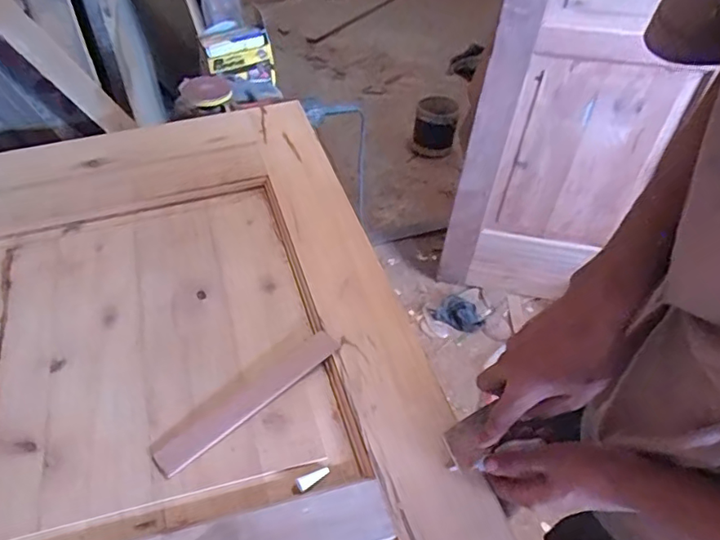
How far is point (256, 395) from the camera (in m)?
0.571
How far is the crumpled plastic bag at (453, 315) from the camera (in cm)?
168.4
